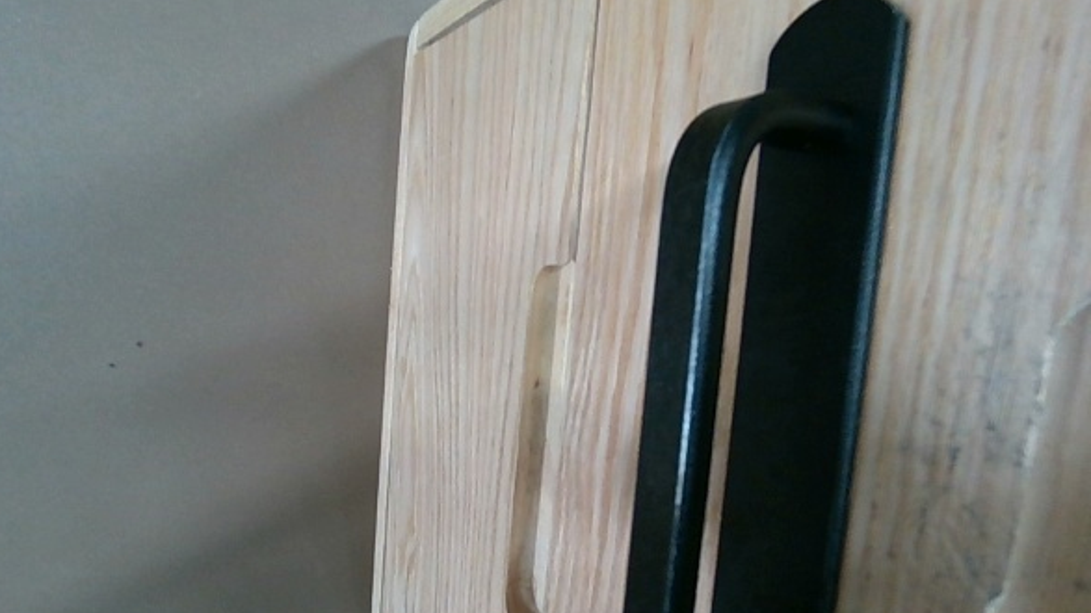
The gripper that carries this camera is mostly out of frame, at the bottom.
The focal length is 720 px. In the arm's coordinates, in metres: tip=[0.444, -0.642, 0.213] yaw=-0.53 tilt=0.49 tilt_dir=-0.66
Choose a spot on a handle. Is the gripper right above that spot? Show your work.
Handle: pixel (668, 480)
Going straight down, the gripper lands at: (272, 406)
Gap right in the picture ≈ 0.021 m
Gap up in the picture ≈ 0.043 m (measured parallel to the ground, though from here the point appears below the landing spot)
Picture right, in the arm's axes = (cos(yaw), sin(yaw)) = (cos(-0.53), sin(-0.53)) = (0.863, -0.506)
Picture up, in the arm's axes = (-sin(yaw), cos(yaw)) = (0.506, 0.863)
Move = gap right * picture right + gap up * picture up = 0.021 * (0.863, -0.506) + 0.043 * (0.506, 0.863) = (0.040, 0.026) m
New position = tip + move = (0.444, -0.642) + (0.040, 0.026) = (0.484, -0.616) m
Length of the move = sqrt(0.040^2 + 0.026^2) = 0.048 m
Lined up (within 0.02 m)? 0.048 >= 0.02, so no
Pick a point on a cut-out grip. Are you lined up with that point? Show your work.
Cut-out grip: pixel (536, 463)
Going straight down, the gripper lands at: (272, 406)
Gap right in the picture ≈ 0.053 m
Gap up in the picture ≈ 0.010 m (measured parallel to the ground, though from here the point appears below the landing spot)
Picture right, in the arm's axes = (cos(yaw), sin(yaw)) = (cos(-0.53), sin(-0.53)) = (0.863, -0.506)
Picture up, in the arm's axes = (-sin(yaw), cos(yaw)) = (0.506, 0.863)
Move = gap right * picture right + gap up * picture up = 0.053 * (0.863, -0.506) + 0.010 * (0.506, 0.863) = (0.051, -0.018) m
New position = tip + move = (0.444, -0.642) + (0.051, -0.018) = (0.495, -0.660) m
Length of the move = sqrt(0.051^2 + (-0.018)^2) = 0.054 m
Lined up (within 0.02 m)? 0.054 >= 0.02, so no
